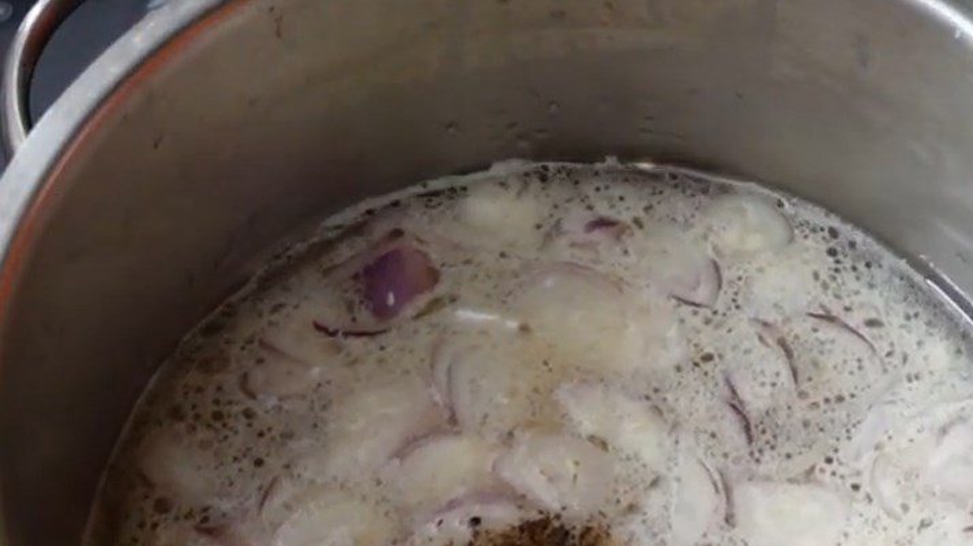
the sliced shallot at (x=598, y=322) length (centimetres):
3.4
the sliced shallot at (x=598, y=322) z distance from camera (centimetres):
46.2
